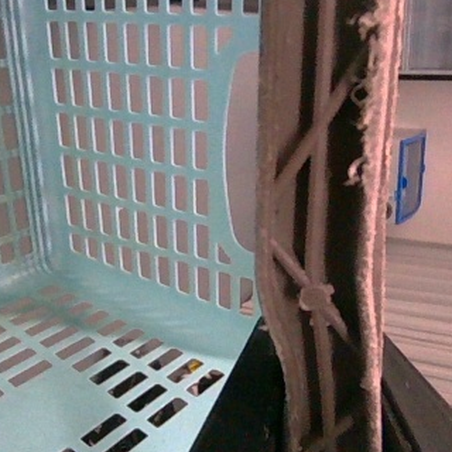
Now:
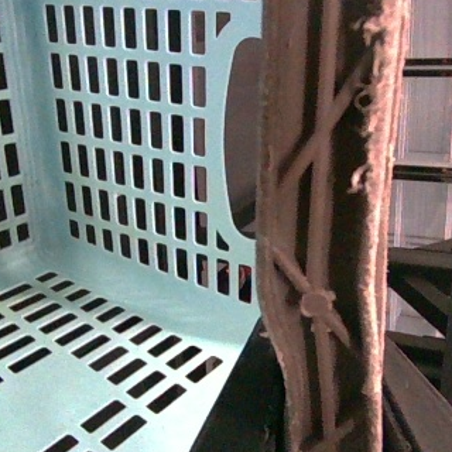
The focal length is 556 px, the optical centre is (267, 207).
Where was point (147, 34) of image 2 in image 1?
[149, 49]
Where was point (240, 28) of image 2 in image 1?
[241, 43]
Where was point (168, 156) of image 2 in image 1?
[170, 169]
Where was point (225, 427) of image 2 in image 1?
on the gripper
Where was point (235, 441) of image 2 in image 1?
on the gripper
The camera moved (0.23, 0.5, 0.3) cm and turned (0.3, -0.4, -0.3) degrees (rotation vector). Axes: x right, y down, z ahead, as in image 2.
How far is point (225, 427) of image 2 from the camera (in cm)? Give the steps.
Match in image 1: it moves with the camera, so can't triangulate
Depth: about 6.9 cm
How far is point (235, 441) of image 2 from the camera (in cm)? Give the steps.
Match in image 1: it moves with the camera, so can't triangulate
Depth: about 6.7 cm
